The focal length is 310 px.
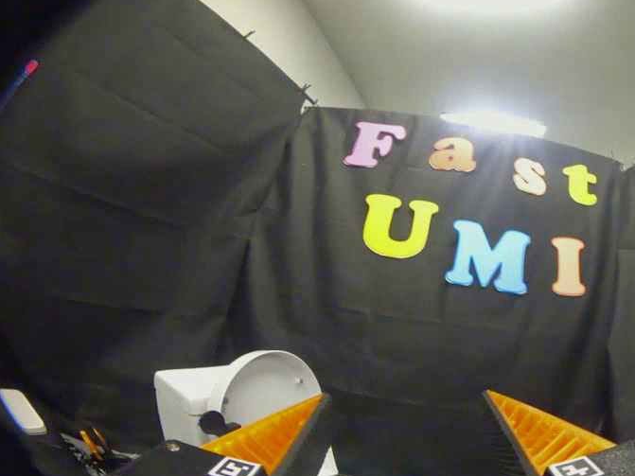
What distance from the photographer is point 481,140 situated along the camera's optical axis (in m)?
1.30

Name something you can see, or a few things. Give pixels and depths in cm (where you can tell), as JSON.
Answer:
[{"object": "toilet lid", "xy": [266, 387]}, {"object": "white tank", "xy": [181, 396], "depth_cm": 40.2}]

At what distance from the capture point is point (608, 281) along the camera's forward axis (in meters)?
0.82

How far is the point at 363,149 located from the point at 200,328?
1.21 meters

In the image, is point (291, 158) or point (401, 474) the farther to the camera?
point (291, 158)

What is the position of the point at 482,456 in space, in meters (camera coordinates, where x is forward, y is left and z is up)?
(0.789, -0.562, -0.987)

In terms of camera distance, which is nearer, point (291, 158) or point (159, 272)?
point (159, 272)

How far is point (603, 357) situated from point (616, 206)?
801mm

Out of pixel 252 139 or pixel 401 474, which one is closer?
pixel 401 474

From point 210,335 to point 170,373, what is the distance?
816mm

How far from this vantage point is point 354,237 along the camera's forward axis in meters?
1.29

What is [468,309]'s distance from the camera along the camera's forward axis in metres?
1.02

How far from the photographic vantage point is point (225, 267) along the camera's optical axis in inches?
53.66

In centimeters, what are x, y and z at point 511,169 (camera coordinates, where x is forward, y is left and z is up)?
(117.9, -84.8, 38.4)

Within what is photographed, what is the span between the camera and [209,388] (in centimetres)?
44.8

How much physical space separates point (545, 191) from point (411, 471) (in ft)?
5.04

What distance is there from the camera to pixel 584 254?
36.03 inches

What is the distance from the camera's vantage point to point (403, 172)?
4.430 feet
